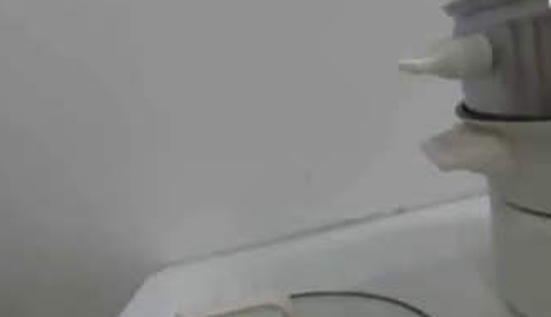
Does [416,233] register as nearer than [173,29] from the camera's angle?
Yes

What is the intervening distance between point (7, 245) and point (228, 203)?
29.6cm

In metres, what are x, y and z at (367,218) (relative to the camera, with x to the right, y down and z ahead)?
(0.116, 0.076, 0.689)

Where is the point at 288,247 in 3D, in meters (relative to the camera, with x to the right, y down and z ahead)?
(0.017, 0.108, 0.661)

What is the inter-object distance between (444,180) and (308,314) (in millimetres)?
300

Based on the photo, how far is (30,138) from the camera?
69.0 centimetres

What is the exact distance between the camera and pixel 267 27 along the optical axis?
65.6cm

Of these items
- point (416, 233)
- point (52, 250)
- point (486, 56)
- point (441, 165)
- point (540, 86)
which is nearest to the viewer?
point (540, 86)

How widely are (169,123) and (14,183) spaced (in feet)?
0.705

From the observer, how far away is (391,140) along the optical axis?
2.199ft

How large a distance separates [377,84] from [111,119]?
32.2 cm

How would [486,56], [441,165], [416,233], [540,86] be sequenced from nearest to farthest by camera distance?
[540,86], [486,56], [441,165], [416,233]

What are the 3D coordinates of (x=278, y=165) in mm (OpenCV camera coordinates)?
(5, 9, 683)

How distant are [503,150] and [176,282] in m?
0.433

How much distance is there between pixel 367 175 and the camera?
680 mm

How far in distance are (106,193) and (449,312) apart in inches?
18.04

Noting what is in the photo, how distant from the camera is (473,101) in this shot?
1.148ft

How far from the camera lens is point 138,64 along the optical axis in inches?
26.36

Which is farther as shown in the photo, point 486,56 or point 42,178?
point 42,178

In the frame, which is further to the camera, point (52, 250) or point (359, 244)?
point (52, 250)

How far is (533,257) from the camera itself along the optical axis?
0.320m

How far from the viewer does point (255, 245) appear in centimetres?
70.1

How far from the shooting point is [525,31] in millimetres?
284
